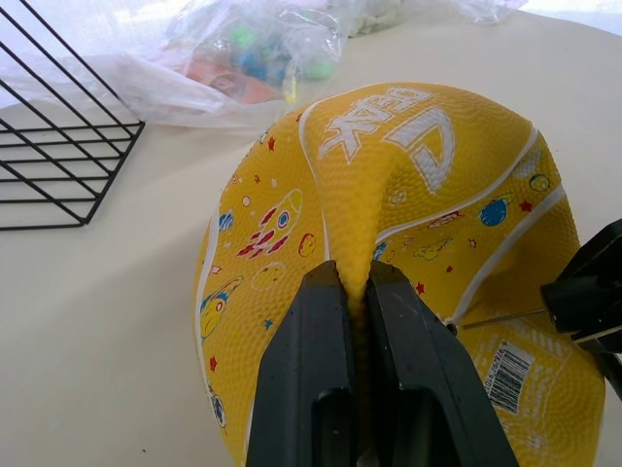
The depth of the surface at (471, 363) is 0.063 m.
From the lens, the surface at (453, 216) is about 0.128 m away.
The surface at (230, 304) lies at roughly 0.124 m from the camera.
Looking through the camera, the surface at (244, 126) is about 0.371 m away.
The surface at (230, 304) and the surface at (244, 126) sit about 0.279 m from each other.
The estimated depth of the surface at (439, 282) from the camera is 0.153 m.
